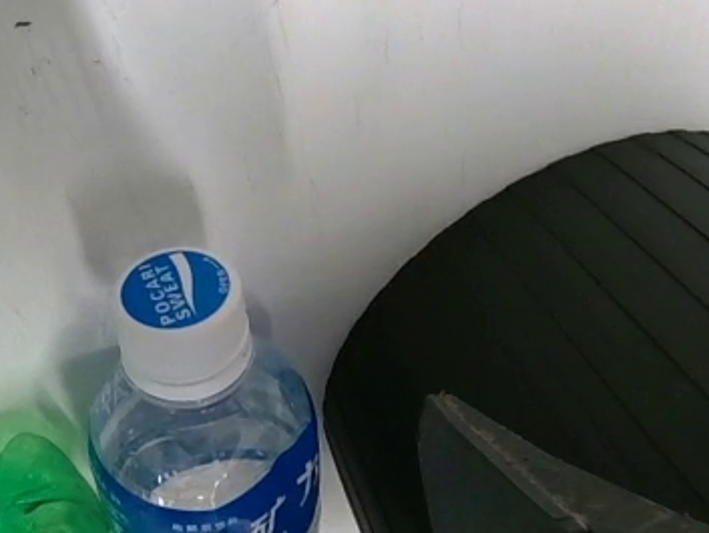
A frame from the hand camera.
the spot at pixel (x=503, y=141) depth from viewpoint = 22.7cm
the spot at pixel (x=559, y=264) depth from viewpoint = 21.9cm
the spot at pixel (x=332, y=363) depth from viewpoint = 26.4cm
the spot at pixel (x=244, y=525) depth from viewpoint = 19.4cm
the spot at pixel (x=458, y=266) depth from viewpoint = 23.3cm
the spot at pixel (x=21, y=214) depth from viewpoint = 17.6cm
